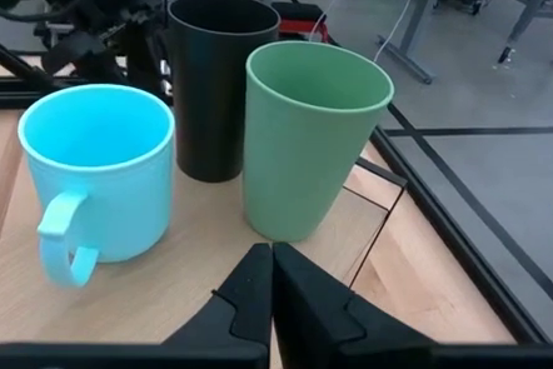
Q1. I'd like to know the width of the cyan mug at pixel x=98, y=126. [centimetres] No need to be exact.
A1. 7 centimetres

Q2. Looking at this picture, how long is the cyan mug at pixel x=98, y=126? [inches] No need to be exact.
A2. 4 inches

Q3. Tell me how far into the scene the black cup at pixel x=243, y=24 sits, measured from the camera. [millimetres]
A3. 301 millimetres

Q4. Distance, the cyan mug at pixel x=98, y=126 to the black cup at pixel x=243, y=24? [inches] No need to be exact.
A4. 5 inches

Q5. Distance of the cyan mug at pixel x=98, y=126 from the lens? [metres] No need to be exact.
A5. 0.27 metres

